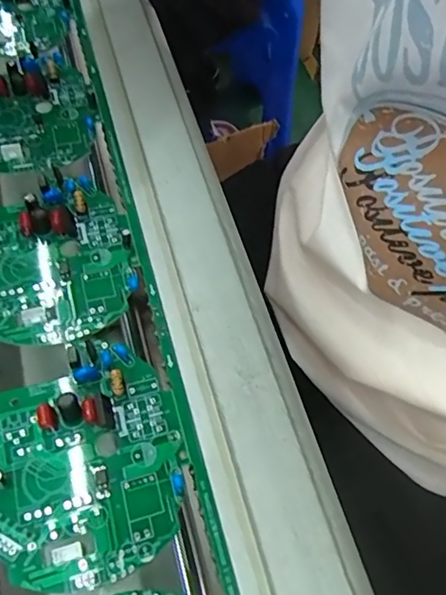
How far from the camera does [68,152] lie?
0.970 feet

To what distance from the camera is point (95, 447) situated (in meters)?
0.219

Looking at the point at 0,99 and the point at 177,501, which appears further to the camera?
the point at 0,99

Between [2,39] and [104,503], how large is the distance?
0.978ft

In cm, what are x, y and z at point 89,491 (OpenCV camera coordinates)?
(-5.4, 7.8, 21.0)

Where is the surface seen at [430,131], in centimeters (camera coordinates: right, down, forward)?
(9.3, -7.4, 22.8)

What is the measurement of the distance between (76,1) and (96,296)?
0.233 m

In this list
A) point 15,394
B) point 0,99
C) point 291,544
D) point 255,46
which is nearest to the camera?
point 291,544

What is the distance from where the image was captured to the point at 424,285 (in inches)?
9.45

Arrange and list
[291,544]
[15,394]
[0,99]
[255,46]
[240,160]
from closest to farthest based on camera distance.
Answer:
[291,544], [15,394], [0,99], [240,160], [255,46]

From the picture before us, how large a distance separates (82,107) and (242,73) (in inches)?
46.22

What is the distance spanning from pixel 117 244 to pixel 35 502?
12.7 cm

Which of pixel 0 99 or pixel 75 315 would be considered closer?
pixel 75 315

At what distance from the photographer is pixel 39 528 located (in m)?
0.202

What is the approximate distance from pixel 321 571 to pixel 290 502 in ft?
0.086

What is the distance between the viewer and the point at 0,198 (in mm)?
404

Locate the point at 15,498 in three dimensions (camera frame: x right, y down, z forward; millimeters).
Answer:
(-82, 79, 207)

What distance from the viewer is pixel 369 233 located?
261mm

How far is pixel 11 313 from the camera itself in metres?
0.244

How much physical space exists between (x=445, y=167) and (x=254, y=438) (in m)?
0.145

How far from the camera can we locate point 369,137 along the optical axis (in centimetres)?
25.9

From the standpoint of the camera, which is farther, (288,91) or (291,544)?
(288,91)

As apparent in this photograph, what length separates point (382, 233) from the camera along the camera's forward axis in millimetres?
253
